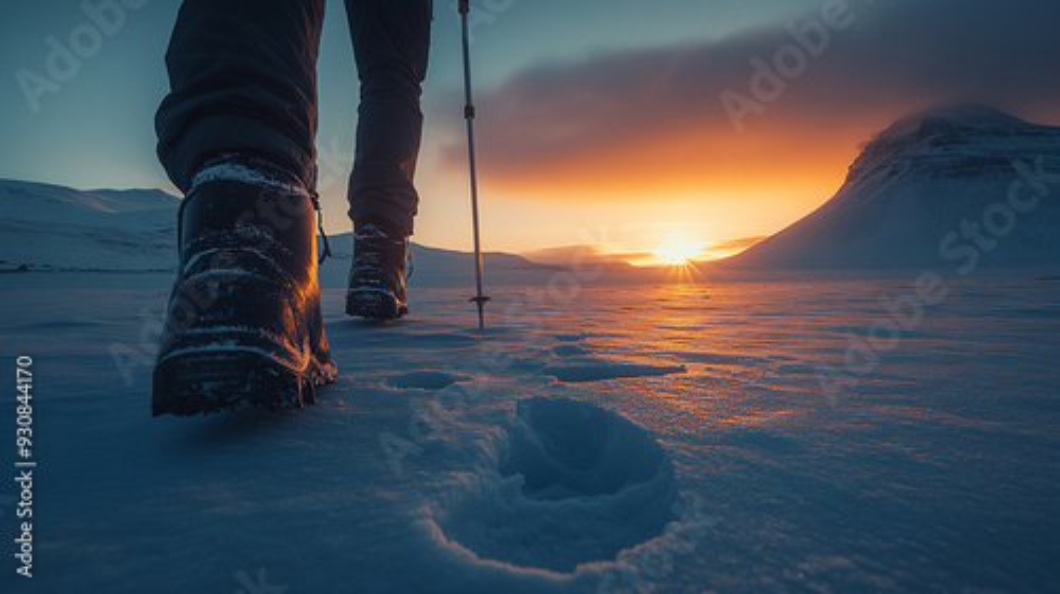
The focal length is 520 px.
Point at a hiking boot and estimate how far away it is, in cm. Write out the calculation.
Position in the image: (242, 295)
Endpoints: (234, 406), (255, 160)
Apparent size = sqrt((255 - 234)**2 + (406 - 160)**2) = 247 px
True size ~ 19.4 cm
Depth = focal length * true size / apparent size = 520 * 19.4 / 247 = 40.8 cm
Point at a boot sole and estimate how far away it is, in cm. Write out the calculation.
Position in the image: (230, 382)
Endpoints: (153, 382), (331, 378)
Apparent size = sqrt((331 - 153)**2 + (382 - 378)**2) = 178 px
True size ~ 12.1 cm
Depth = focal length * true size / apparent size = 520 * 12.1 / 178 = 35.3 cm
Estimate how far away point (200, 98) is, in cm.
45.9
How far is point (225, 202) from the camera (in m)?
0.431
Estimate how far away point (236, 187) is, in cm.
43.8
